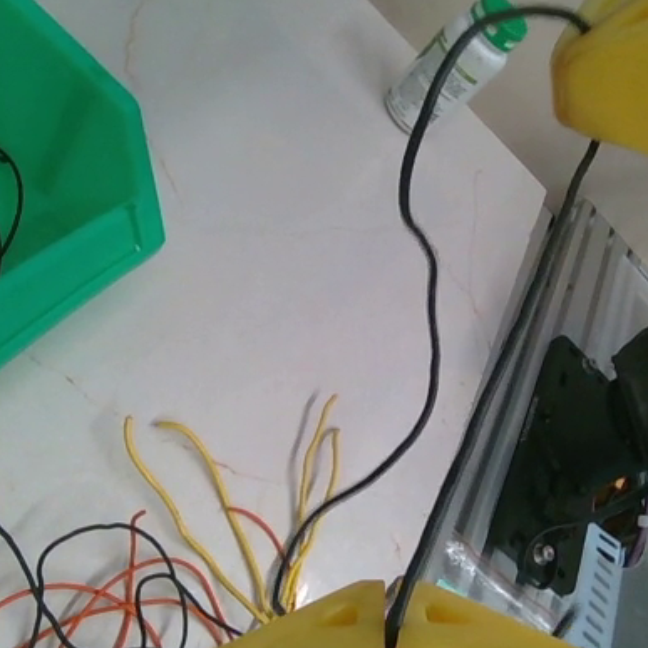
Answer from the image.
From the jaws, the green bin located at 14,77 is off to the left as seen in the photo.
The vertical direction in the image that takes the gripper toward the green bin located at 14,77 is up.
